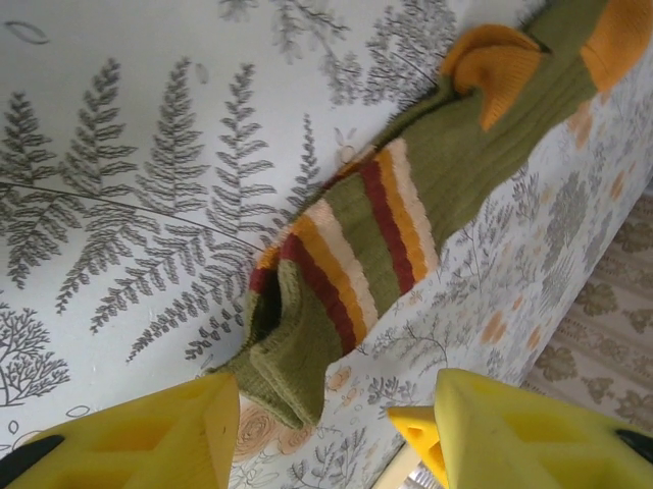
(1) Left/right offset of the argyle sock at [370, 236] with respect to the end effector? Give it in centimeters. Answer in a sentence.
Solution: The lateral offset of the argyle sock at [370, 236] from the gripper fingertips is 1.6 cm to the right.
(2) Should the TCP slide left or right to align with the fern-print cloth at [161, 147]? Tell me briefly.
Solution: The fern-print cloth at [161, 147] lies to the gripper's left.
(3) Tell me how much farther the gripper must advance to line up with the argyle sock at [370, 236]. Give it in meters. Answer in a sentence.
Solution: The remaining forward travel before the fingers are even with the argyle sock at [370, 236] is 0.093 m.
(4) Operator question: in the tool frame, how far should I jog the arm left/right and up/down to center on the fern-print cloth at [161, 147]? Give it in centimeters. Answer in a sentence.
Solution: Move the gripper 4.9 cm to the left and 4.8 cm up.
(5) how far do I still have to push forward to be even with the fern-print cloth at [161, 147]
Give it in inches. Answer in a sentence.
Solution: The fingertips would draw even with the fern-print cloth at [161, 147] after a forward move of 1.7 in.
